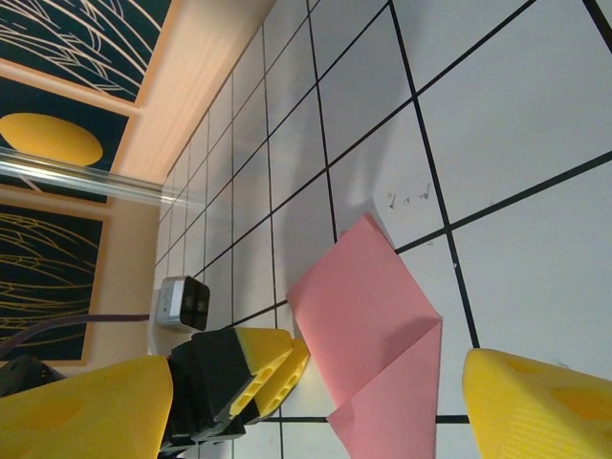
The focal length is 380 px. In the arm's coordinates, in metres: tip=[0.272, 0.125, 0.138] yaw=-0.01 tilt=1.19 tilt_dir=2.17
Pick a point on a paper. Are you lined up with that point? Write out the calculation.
Paper: pixel (373, 335)
Going straight down, the gripper lands at: (561, 376)
Error right in the picture ≈ -0.108 m
Error up in the picture ≈ 0.031 m
Picture right, in the arm's axes = (cos(yaw), sin(yaw)) = (cos(-0.01), sin(-0.01)) = (1.000, -0.010)
Picture up, in the arm's axes = (-sin(yaw), cos(yaw)) = (0.010, 1.000)
Move = error right × picture right + error up × picture up = -0.108 × (1.000, -0.010) + 0.031 × (0.010, 1.000) = (-0.108, 0.032) m
Target = tip + move = (0.272, 0.125) + (-0.108, 0.032) = (0.164, 0.157) m
Distance to move = √((-0.108)² + 0.032²) = 0.113 m
Lined up (within 0.02 m)? 0.113 ≥ 0.02, so no
